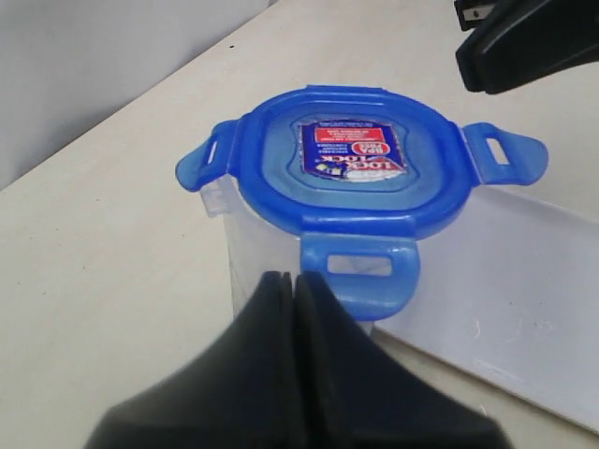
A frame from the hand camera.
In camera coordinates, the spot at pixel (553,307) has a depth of 33 cm.
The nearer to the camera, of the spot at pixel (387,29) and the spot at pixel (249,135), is the spot at pixel (249,135).
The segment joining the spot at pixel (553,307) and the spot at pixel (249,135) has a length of 27 cm.
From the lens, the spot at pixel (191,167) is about 16 cm away.
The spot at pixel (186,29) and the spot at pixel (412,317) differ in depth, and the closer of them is the spot at pixel (412,317).
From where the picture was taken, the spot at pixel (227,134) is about 17 cm away.
